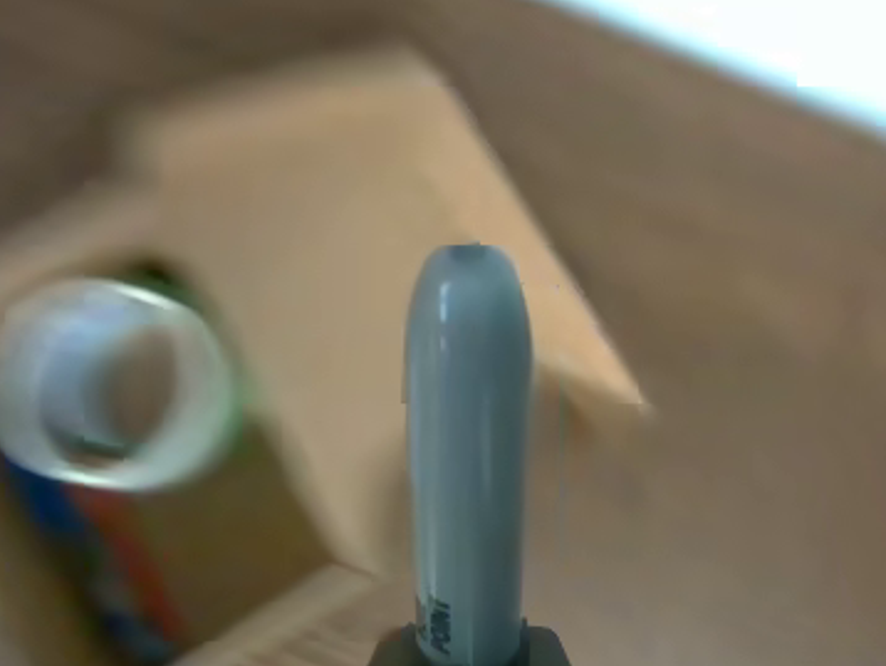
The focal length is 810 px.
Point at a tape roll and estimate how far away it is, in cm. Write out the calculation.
Location: (65, 335)
Edge pixels: (107, 281), (107, 488)
Size in pixels = 488 - 281 = 207 px
Physical size ≈ 9.4 cm
Distance = focal length * physical size / size in pixels = 810 * 9.4 / 207 = 36.8 cm
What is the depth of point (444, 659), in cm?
8.2
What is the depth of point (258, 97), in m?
0.39
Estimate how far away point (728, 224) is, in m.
0.46
